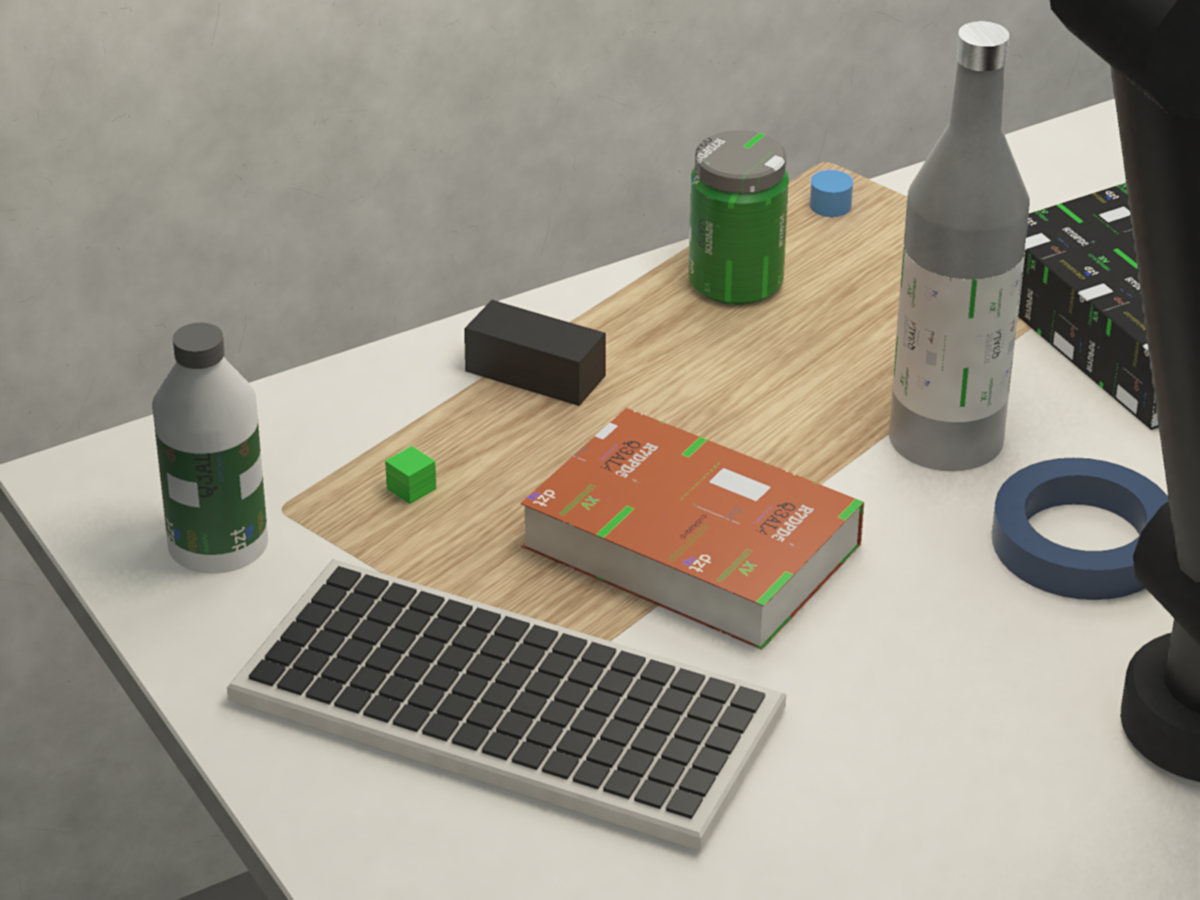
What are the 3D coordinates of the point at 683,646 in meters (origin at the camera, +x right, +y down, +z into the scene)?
(0.050, 0.118, 1.748)

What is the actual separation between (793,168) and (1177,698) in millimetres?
1011

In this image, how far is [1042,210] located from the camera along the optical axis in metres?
2.029

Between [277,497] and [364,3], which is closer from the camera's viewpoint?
[277,497]

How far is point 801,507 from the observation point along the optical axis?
1.799m

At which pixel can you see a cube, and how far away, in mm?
[410, 474], 1844 mm

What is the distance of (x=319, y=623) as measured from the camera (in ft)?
5.703

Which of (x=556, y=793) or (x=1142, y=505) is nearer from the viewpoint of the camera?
(x=556, y=793)

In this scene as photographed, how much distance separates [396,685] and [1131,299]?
1.922 ft

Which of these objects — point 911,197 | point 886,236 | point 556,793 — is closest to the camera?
point 556,793

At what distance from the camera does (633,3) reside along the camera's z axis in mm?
2379

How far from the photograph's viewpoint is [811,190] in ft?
6.980

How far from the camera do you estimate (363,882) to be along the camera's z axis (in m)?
1.591

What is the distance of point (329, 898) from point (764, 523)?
378mm

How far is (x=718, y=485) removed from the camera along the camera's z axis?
5.958 feet

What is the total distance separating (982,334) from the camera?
1.822m

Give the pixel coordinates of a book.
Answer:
[693,526]

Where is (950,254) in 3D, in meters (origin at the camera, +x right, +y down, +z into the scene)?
(0.216, -0.120, 1.787)

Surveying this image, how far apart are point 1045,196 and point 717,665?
0.585 metres
